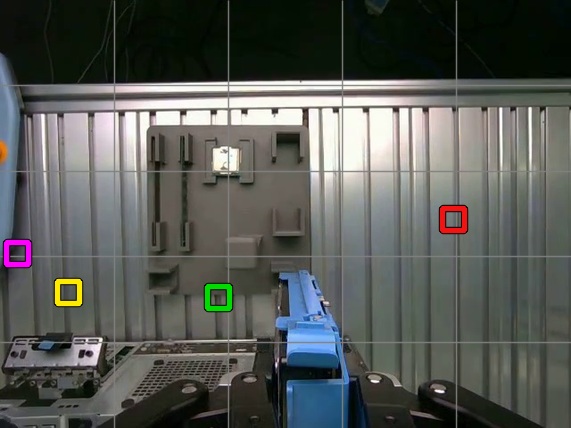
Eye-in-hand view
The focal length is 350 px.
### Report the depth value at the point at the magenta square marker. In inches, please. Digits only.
18.0

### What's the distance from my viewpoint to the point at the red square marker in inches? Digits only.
18.6

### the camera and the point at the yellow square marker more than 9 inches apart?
yep

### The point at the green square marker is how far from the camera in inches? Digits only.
18.3

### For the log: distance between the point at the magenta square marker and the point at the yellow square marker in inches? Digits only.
3.3

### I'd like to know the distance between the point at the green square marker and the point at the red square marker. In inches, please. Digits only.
13.0

